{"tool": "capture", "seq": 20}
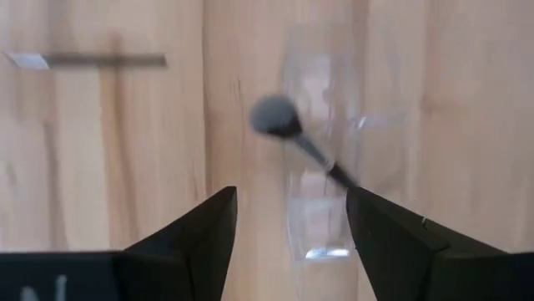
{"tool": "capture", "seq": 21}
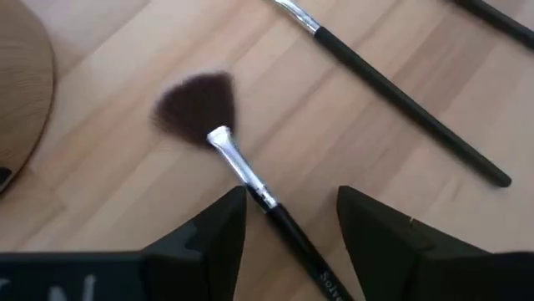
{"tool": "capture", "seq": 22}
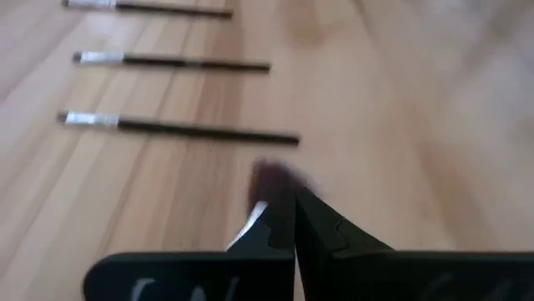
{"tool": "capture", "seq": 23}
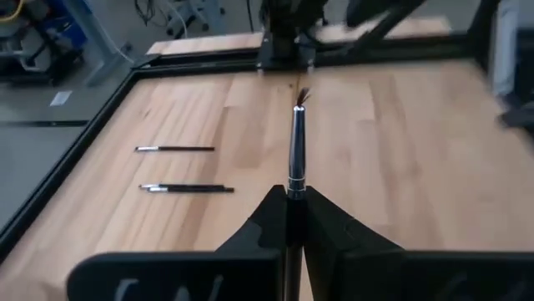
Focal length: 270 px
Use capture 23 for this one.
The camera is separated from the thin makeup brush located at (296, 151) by 3.7 inches.
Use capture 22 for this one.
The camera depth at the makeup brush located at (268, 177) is 5.6 inches.
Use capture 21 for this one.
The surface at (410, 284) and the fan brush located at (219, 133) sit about 3.2 inches from each other.
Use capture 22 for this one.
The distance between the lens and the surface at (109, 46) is 8.0 inches.
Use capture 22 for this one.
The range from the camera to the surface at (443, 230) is 5.2 inches.
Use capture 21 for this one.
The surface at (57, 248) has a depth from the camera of 3.9 inches.
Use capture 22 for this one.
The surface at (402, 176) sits 5.9 inches from the camera.
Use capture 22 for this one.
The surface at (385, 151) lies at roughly 6.3 inches from the camera.
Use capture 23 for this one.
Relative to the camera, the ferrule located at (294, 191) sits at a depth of 3.7 inches.
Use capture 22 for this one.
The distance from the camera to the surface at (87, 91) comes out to 6.7 inches.
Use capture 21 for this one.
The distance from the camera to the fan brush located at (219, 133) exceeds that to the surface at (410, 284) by 1.9 inches.
